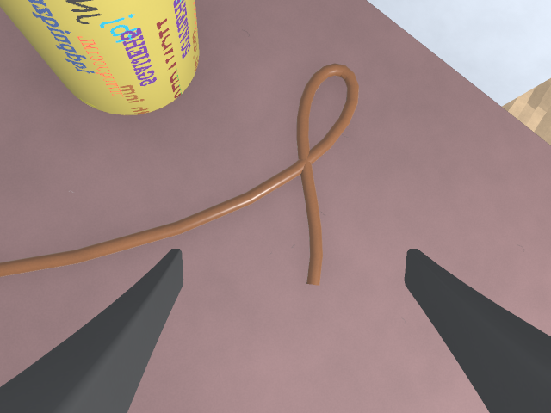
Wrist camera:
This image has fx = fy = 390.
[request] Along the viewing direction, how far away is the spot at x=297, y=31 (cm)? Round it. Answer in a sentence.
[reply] Looking through the camera, the spot at x=297, y=31 is about 23 cm away.
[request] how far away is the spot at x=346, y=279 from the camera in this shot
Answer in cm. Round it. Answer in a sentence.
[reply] The spot at x=346, y=279 appears at a camera distance of 21 cm.
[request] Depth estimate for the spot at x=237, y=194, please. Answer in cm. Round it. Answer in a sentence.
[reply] Seen from the camera, the spot at x=237, y=194 lies at a depth of 21 cm.
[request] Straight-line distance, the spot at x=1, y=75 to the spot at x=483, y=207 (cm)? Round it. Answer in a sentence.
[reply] The vector from the spot at x=1, y=75 to the spot at x=483, y=207 has a length of 27 cm.
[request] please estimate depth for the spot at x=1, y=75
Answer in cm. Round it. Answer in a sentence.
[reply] The camera's distance to the spot at x=1, y=75 comes out to 20 cm.
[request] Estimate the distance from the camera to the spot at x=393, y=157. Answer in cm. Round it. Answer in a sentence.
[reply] From the viewpoint of this photo, the spot at x=393, y=157 is 22 cm away.
